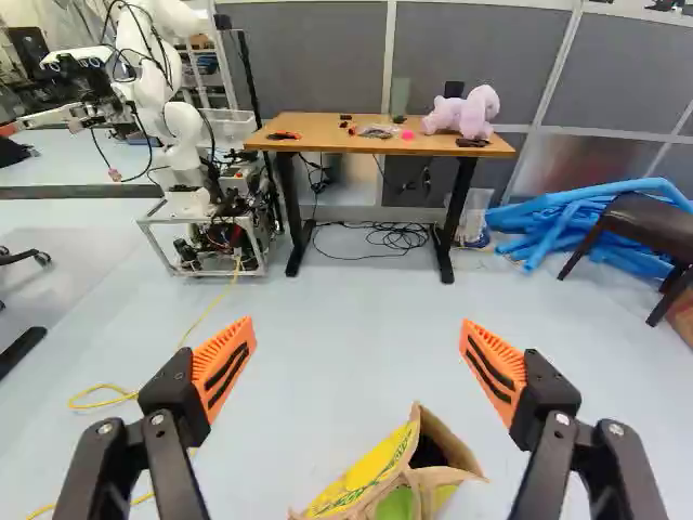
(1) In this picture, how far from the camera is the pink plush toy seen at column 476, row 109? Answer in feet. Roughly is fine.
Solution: 3 feet from the camera.
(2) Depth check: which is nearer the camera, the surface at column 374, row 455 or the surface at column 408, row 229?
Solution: I'd say the surface at column 374, row 455.
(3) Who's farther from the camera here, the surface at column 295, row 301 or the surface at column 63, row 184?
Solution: Looks like the surface at column 63, row 184.
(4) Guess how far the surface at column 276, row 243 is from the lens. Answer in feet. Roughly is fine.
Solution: 6 feet, roughly.
